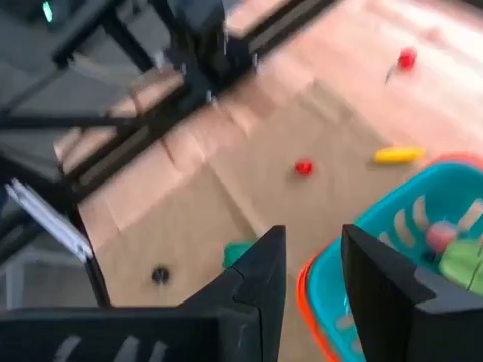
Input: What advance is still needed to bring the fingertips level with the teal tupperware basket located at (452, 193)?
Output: 23.6 centimetres.
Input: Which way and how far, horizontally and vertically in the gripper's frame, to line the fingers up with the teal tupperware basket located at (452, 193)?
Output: 17.0 centimetres to the right; 8.2 centimetres down.
